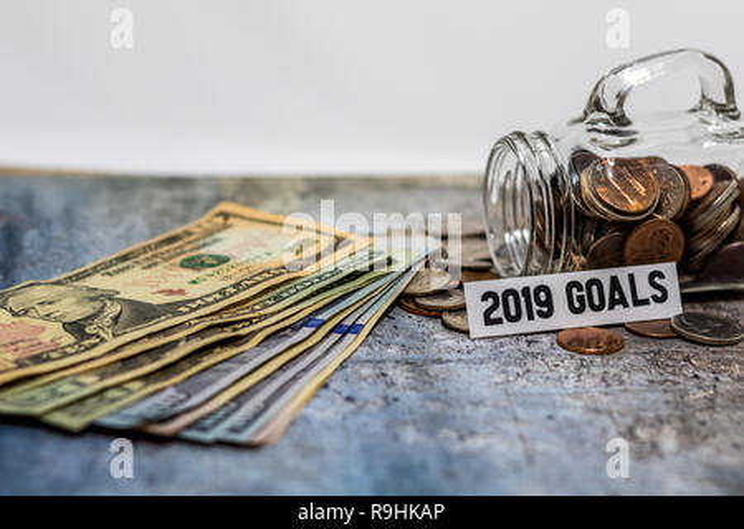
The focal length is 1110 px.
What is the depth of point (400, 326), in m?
0.332
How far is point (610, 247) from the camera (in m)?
0.326
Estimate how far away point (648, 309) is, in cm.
33.0
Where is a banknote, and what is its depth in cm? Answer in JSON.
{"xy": [154, 382], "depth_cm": 28.6}
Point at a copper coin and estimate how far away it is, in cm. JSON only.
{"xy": [624, 185], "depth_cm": 32.2}
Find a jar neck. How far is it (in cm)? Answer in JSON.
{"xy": [529, 207], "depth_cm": 33.7}
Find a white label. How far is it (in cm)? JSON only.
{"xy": [572, 300], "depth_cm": 32.5}
